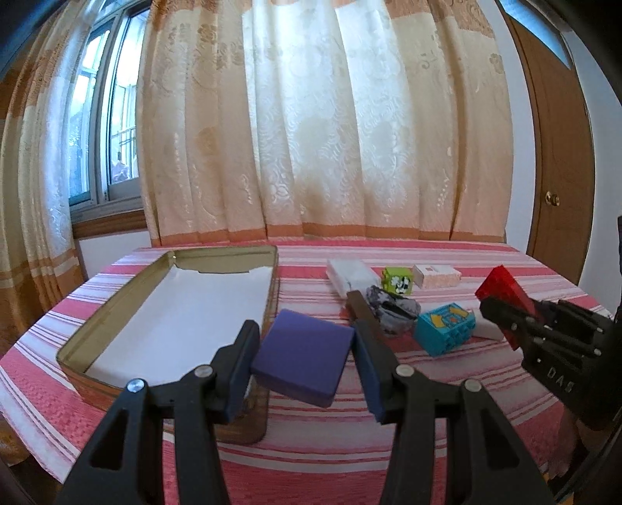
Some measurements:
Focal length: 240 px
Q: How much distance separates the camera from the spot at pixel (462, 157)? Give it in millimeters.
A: About 483 mm
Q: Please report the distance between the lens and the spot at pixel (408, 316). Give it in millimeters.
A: About 228 mm
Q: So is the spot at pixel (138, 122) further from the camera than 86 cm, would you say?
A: No
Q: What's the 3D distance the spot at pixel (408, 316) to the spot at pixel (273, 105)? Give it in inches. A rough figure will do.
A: About 19 in
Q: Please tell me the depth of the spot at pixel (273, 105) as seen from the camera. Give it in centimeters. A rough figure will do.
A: About 43 cm
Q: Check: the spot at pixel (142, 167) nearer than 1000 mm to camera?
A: Yes
